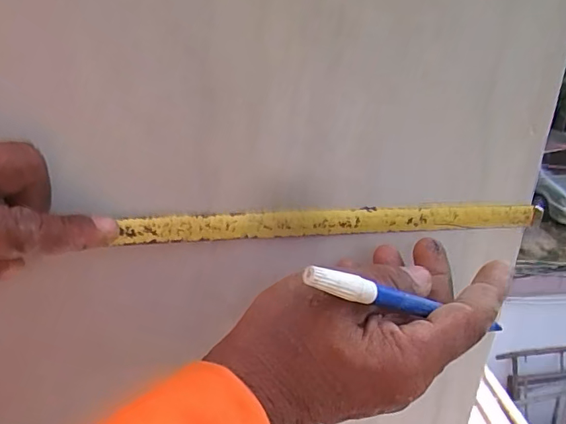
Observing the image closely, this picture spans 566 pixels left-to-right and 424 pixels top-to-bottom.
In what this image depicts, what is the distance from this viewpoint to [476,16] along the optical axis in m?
0.272

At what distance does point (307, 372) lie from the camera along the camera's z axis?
208 millimetres

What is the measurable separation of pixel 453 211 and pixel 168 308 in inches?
7.54

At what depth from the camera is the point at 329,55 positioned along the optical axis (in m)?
0.268

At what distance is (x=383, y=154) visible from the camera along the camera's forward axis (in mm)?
300

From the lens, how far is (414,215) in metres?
0.305

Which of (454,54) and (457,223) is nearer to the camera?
(454,54)

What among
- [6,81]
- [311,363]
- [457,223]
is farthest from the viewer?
[457,223]

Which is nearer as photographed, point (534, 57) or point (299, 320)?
point (299, 320)

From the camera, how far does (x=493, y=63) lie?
277 millimetres

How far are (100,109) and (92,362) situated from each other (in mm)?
165

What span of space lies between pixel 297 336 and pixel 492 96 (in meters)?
0.183

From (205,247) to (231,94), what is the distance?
3.59 inches

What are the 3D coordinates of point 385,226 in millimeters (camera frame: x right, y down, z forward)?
(64, 9, 306)

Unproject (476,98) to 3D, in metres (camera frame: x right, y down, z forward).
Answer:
(0.113, -0.066, 0.286)

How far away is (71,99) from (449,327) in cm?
23.0

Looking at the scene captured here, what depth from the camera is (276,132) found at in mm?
291

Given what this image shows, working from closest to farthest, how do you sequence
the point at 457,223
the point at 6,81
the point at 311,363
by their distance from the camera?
the point at 311,363
the point at 6,81
the point at 457,223

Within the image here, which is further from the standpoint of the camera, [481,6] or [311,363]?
[481,6]

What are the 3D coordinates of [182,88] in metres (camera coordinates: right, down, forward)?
(-0.056, -0.069, 0.276)

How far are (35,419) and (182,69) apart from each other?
24.5 centimetres

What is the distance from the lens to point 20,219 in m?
0.228

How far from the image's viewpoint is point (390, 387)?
212 mm
